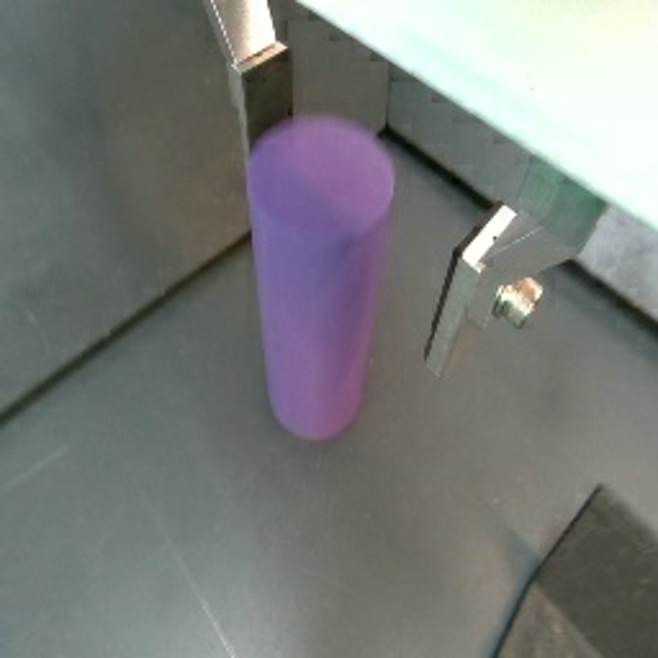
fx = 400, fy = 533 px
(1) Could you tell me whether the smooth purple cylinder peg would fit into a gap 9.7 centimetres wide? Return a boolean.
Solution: True
